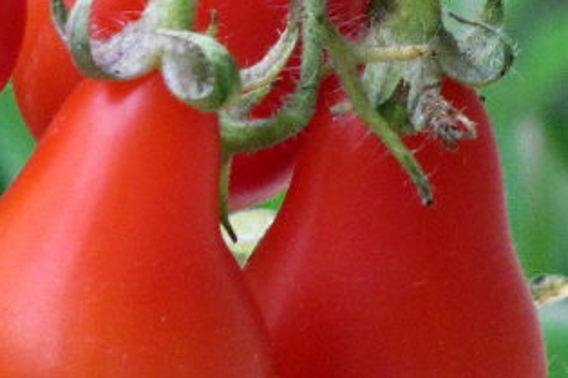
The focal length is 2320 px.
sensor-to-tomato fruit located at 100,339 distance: 8.6 inches.
